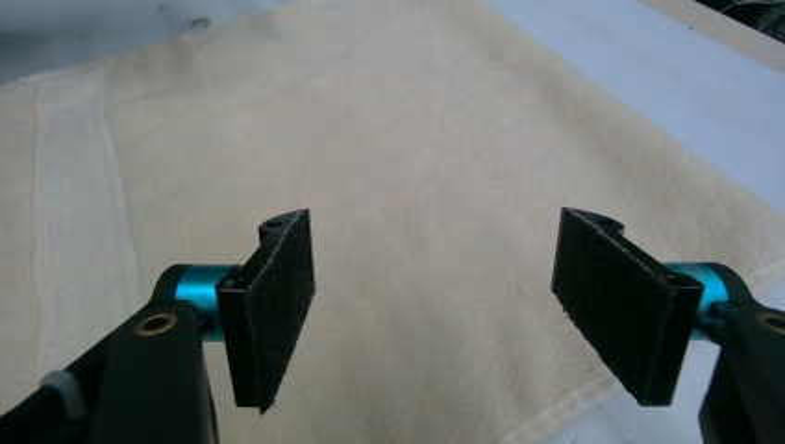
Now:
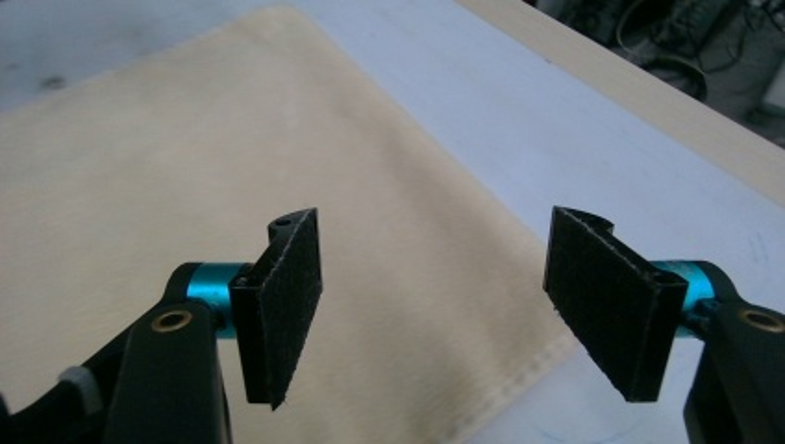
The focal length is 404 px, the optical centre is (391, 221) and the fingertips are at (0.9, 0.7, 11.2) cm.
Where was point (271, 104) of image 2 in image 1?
[418, 46]
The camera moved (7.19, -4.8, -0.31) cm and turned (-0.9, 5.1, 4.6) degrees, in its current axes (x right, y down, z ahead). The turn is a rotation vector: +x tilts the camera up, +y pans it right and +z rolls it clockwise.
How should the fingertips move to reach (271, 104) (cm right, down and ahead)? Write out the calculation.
In image 1: (418, 46)
Lens distortion: small
Without the rotation = (418, 46) rotated by (0.9, -5.1, -4.6) degrees = (368, 38)
Disparity in x = 368 - 271 = 97 px
Pixels from centre = 368 - 391 = -23 px
Depth = (focal length * move right - pixels from centre * move ahead) / disparity = (404 * 7.19 - (-23) * (-0.31)) / 97 = (2904.76 - 7.13) / 97 = 2897.63 / 97 = 29.9 cm
Right of the camera: about -9.0 cm
Down from the camera: about -8.7 cm
Offset = (right, down, depth) - fingertips = (-9.0, -8.7, 29.9) - (0.9, 0.7, 11.2) = (-9.9, -9.4, 18.7) cm
If I closed now, would that point be between the fingertips? no
